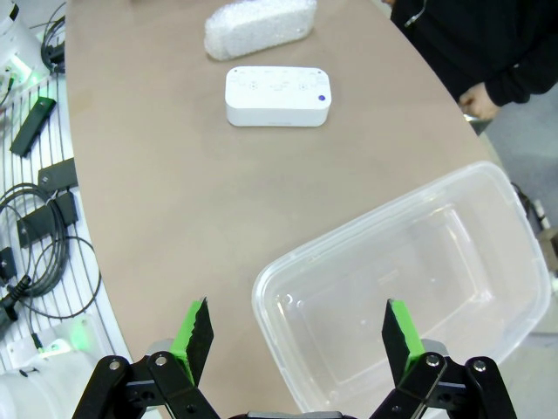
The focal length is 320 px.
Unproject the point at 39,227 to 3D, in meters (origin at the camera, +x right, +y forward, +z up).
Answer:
(-0.463, 0.490, -0.022)

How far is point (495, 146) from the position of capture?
155.7cm

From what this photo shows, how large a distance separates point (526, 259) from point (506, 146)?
1722 millimetres

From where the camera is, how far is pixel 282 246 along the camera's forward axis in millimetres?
381

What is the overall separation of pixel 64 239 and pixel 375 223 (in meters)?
0.526

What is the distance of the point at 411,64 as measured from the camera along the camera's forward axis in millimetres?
474

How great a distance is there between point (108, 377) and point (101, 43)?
588 millimetres

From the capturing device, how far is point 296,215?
0.392m

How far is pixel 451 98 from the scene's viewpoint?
1.513 feet

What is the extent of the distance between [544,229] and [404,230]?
1.762m

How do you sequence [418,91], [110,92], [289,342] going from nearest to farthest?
[289,342], [110,92], [418,91]

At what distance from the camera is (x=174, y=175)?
396 millimetres

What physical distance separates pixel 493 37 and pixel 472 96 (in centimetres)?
15.7

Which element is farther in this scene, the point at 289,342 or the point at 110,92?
the point at 110,92

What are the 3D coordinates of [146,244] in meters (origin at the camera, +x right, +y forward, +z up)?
(-0.165, 0.371, -0.036)

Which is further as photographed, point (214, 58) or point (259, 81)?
point (214, 58)

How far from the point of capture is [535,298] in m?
0.299

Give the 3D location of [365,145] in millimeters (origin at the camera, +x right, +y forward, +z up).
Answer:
(120, 423, 98)

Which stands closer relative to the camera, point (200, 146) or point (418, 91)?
point (200, 146)

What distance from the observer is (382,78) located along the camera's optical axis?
0.459 meters

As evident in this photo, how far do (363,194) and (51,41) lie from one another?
0.886 metres

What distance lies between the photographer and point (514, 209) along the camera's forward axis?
1.019 feet

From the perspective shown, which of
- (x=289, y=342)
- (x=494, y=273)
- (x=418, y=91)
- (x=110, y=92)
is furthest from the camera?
(x=418, y=91)
